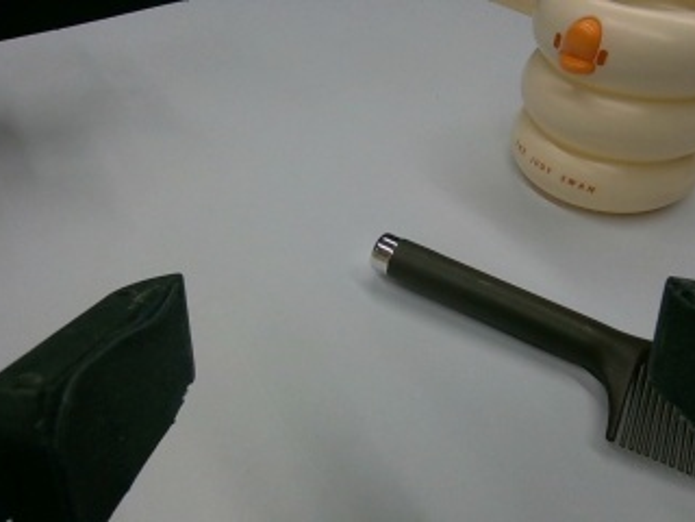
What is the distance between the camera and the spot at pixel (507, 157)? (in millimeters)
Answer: 282 mm.
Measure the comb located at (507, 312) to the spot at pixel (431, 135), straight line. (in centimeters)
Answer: 15.7 cm.
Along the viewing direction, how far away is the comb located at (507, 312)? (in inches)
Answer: 7.4 in.
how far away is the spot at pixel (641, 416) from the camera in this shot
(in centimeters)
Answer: 15.9 cm.
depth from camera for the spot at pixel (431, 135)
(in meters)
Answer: 0.306 m.
